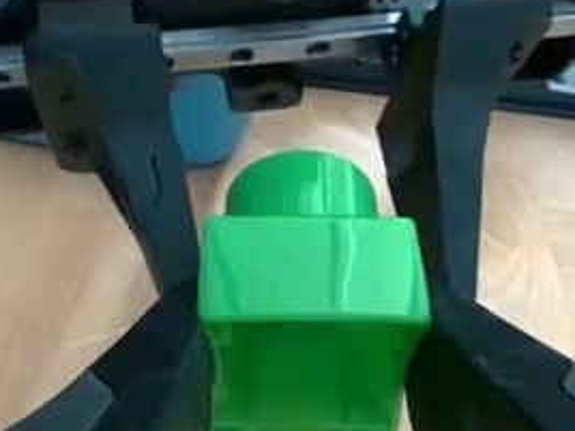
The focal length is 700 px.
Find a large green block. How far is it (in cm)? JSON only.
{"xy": [310, 281], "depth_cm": 9.0}
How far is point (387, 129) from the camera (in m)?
0.189
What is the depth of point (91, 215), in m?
0.385
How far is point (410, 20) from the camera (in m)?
0.175
